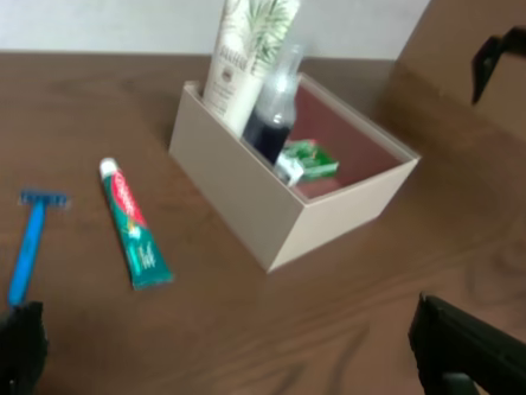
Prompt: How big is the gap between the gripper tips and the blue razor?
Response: Close to 29.7 cm.

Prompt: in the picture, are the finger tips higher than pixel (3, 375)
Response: Yes.

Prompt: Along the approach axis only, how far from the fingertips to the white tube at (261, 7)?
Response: 28.0 cm forward.

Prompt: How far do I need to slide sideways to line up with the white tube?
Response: About 3.3 cm right.

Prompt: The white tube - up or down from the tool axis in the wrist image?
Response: That's a move up.

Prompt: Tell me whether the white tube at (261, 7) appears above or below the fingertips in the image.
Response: In the image, the white tube at (261, 7) is above the fingertips.

